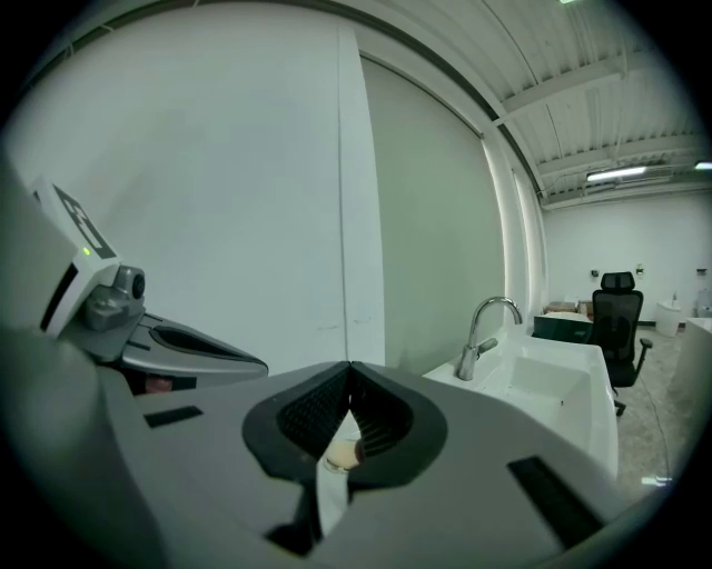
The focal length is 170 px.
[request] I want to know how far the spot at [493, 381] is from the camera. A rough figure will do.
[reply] 39 centimetres
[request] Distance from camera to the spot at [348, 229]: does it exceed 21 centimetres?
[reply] yes
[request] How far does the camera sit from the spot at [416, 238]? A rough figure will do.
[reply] 67 centimetres
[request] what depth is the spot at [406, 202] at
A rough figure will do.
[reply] 64 centimetres
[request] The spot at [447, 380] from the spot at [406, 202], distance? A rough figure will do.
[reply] 66 centimetres
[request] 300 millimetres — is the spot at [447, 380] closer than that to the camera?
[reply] no
